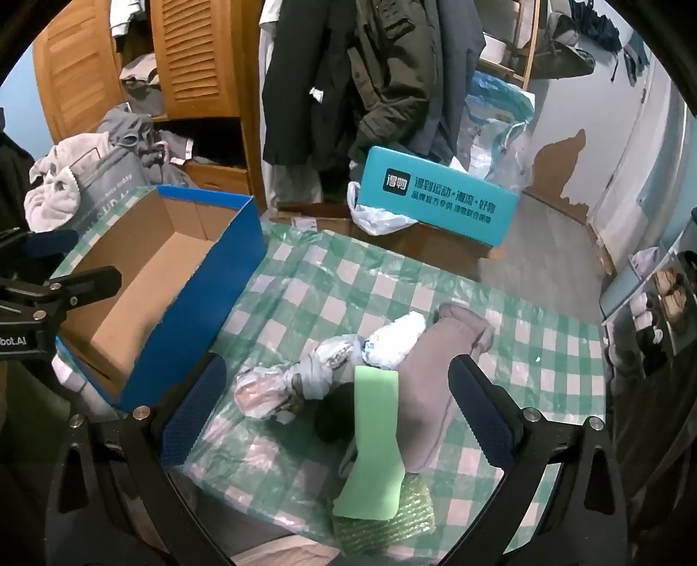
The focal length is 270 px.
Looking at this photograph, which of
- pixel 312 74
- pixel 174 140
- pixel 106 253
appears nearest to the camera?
pixel 106 253

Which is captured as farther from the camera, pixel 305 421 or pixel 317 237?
pixel 317 237

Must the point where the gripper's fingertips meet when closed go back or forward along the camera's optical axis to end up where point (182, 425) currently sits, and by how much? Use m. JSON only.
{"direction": "back", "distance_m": 0.065}

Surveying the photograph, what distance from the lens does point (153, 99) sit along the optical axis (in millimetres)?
741

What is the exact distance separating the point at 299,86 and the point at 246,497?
74.3 centimetres

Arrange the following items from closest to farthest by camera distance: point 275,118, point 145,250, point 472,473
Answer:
point 472,473 < point 145,250 < point 275,118

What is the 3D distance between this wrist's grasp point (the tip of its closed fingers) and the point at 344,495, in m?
0.17

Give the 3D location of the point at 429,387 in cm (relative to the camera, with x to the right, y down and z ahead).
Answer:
(10.4, 12.0, 27.5)

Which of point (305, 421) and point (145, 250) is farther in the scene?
point (145, 250)

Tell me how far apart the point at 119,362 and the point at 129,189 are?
535mm

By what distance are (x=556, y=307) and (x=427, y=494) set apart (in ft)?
3.31

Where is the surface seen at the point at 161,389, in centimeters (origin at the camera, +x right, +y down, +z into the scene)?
(-18.8, 11.6, 22.6)

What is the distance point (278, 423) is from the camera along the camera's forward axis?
267 mm

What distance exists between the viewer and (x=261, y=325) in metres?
0.33

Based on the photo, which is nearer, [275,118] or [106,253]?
[106,253]

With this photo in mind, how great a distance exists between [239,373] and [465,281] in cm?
34.5

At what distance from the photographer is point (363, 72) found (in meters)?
0.49

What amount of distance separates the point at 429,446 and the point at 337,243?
0.32 meters

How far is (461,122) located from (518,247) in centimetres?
81.2

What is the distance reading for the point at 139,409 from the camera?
2.37 inches

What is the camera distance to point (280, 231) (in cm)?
44.2

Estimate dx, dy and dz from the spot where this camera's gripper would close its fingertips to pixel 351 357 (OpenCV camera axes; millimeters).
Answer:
(16, 56, 189)

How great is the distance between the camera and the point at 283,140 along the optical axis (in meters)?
0.59

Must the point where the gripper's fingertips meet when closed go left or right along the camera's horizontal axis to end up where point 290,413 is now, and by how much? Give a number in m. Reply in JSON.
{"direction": "left", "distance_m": 0.050}

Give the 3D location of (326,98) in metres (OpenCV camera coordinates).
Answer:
(-0.024, -0.427, 0.522)

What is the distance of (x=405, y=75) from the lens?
39.5 cm

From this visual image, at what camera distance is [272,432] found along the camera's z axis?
25.9 centimetres
